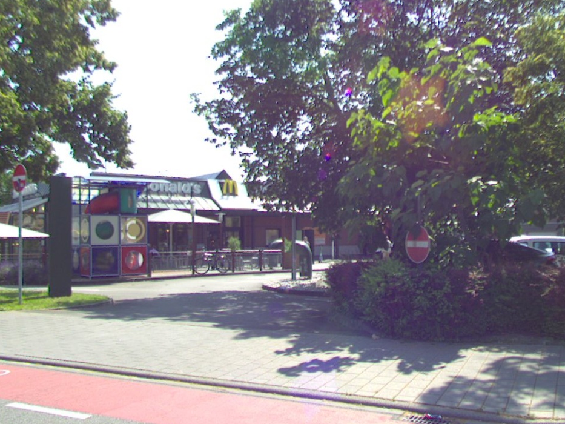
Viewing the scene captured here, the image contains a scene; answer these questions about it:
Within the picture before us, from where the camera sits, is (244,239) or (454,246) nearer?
(454,246)

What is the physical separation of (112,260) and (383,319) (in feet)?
59.7

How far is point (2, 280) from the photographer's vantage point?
958 inches

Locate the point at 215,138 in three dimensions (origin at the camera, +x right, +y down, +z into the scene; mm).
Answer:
(-1935, -2086, 17751)

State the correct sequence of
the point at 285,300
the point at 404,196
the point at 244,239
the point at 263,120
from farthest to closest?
the point at 244,239 → the point at 263,120 → the point at 285,300 → the point at 404,196

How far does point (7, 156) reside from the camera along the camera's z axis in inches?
692

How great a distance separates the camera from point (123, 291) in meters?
20.4

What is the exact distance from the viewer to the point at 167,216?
32158 millimetres

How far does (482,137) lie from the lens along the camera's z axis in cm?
946

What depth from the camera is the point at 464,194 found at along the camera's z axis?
29.9ft

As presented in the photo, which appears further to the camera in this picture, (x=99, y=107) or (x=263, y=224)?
(x=263, y=224)

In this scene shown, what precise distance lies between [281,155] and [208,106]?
4048 millimetres

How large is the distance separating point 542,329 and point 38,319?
28.1 ft

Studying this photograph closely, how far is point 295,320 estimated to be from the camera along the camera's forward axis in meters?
11.5

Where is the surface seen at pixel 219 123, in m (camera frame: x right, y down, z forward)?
(-1.83, -2.51, 17.76)

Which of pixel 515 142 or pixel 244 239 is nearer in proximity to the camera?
pixel 515 142

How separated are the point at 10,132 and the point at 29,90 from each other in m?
2.69

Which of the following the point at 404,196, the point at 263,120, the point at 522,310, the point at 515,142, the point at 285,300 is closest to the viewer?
the point at 522,310

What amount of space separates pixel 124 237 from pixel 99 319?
1410 centimetres

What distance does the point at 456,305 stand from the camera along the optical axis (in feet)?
26.9

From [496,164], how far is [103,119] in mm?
10811

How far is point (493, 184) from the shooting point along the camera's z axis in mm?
11056

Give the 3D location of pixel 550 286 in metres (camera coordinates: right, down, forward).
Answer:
(3.47, 0.94, 7.73)
